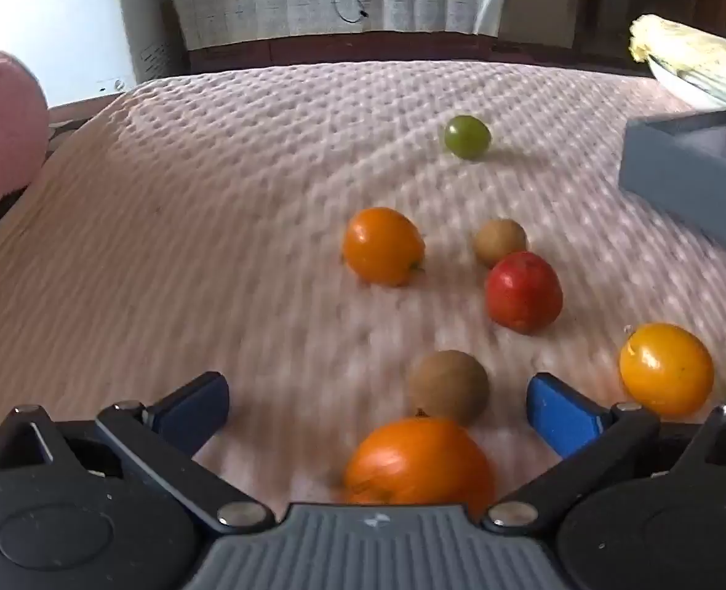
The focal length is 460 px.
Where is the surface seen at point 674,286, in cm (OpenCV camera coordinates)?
(15.0, -0.2, 18.5)

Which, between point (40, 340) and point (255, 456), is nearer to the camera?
point (255, 456)

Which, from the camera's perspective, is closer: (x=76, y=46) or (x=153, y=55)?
(x=76, y=46)

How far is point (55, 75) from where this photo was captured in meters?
1.263

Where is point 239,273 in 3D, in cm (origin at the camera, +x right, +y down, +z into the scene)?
(-5.7, -1.0, 20.7)

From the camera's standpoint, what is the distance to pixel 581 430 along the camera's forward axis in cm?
10.2

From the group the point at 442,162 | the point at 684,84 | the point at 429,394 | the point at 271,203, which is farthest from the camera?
the point at 684,84

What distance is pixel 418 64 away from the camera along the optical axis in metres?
0.383

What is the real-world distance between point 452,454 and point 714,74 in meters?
0.493

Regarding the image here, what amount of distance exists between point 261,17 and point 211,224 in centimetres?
155.7

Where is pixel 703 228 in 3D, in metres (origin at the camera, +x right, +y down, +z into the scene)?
(0.193, -0.035, 0.206)

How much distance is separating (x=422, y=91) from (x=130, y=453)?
0.337m

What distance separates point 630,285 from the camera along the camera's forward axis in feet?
0.618

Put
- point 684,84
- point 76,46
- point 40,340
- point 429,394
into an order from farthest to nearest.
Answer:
point 76,46
point 684,84
point 40,340
point 429,394

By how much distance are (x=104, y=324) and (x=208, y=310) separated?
0.174 ft

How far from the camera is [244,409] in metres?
0.159

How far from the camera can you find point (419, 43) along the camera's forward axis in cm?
149.6

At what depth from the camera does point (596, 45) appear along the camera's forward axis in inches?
75.07

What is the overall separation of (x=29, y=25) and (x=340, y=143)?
5.467ft

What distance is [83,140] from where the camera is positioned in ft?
1.009

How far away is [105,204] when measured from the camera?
0.831ft

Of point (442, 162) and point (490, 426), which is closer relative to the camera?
point (490, 426)

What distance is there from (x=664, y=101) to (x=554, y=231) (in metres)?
0.264
